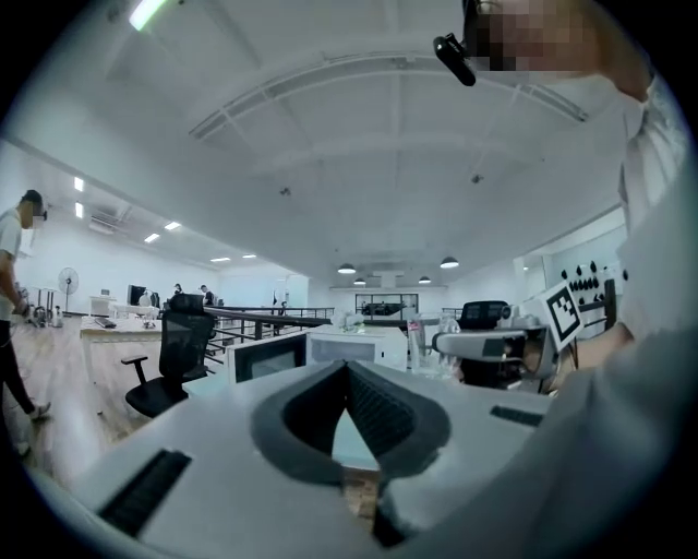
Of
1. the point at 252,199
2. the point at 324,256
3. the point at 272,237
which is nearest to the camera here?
the point at 252,199

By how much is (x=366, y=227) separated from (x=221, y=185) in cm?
349.4

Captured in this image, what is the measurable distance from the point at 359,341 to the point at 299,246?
4.15 m

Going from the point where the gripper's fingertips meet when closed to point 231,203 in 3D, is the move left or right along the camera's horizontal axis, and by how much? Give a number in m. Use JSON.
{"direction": "left", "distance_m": 2.042}

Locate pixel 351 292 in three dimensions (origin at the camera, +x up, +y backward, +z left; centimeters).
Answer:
(-63.5, -781.1, -15.2)

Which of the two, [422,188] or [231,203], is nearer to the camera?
[231,203]

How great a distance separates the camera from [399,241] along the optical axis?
5.00m

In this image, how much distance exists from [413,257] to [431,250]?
27.77 inches

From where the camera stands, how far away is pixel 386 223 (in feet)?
13.85

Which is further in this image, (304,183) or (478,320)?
(304,183)

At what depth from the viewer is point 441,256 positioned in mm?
5344

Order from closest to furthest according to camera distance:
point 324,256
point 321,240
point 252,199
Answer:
point 252,199 < point 321,240 < point 324,256

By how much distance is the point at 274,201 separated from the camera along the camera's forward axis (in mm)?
3218

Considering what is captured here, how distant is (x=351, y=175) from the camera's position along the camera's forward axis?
2854 millimetres

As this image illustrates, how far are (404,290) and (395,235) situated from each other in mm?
3364

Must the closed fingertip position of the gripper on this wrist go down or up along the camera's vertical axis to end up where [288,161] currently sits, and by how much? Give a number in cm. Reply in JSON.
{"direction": "up", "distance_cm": 211.0}

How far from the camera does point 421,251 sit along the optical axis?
527.5 centimetres

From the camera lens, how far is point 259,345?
0.44 m

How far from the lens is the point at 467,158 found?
2.19 metres

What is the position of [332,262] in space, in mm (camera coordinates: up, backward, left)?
(621, -6225, 629)

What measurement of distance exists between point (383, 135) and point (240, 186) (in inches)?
101.46

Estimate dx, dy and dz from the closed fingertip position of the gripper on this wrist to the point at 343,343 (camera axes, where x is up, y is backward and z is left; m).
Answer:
(-0.235, -0.594, 0.033)

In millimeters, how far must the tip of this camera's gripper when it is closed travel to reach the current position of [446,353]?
125

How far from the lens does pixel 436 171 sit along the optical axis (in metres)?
2.63

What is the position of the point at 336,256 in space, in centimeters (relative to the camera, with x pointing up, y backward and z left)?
(82.3, -587.1, 43.6)

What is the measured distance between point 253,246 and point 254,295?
9.803 ft

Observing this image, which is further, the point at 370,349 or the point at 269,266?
the point at 269,266
